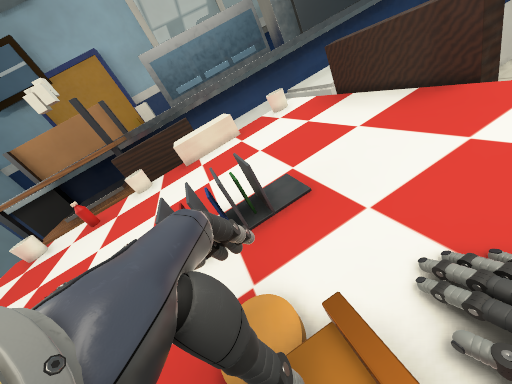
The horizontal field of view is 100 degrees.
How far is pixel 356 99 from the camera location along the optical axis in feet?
2.43

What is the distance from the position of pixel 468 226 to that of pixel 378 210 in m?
0.10

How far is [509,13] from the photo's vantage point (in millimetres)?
1802

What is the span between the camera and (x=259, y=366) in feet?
0.35

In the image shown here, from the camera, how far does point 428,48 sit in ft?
1.77

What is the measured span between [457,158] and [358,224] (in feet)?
0.62

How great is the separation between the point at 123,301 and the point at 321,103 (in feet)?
3.18

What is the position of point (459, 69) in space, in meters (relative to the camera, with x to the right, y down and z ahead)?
(0.482, -0.290, 0.508)

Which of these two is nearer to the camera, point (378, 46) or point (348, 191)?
point (348, 191)

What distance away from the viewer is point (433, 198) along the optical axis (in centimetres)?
29.4

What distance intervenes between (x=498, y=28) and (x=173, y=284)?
756 millimetres

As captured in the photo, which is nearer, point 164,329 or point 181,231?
point 164,329

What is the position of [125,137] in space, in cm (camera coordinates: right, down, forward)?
(-109.2, -45.6, 179.4)

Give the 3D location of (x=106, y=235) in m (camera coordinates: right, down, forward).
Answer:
(-0.553, 0.161, 0.794)

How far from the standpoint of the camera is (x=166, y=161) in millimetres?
1336

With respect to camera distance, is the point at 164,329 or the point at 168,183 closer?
the point at 164,329

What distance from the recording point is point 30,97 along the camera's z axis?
4.211 ft

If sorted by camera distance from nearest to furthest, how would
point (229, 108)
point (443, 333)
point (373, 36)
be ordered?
point (443, 333), point (373, 36), point (229, 108)

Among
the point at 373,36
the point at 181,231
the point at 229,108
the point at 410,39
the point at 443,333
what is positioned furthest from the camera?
the point at 229,108

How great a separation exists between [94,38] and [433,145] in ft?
14.80

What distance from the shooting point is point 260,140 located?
2.840 feet

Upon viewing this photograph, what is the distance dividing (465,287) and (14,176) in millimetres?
5236

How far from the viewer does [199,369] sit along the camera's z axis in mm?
254
